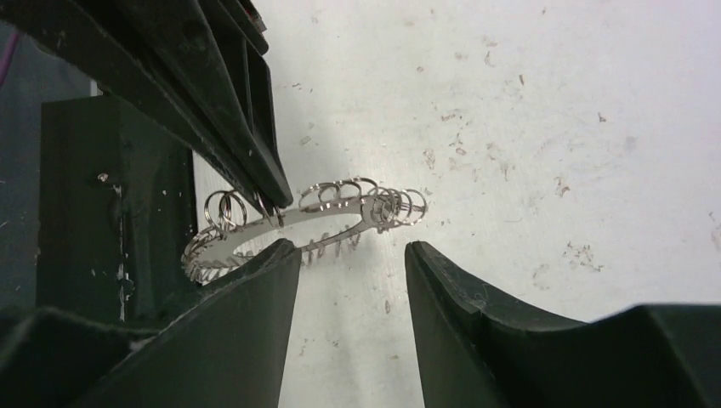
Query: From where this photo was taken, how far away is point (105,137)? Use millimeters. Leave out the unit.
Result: 352
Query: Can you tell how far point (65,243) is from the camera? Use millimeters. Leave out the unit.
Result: 324
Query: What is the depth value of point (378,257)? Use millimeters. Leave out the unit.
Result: 336
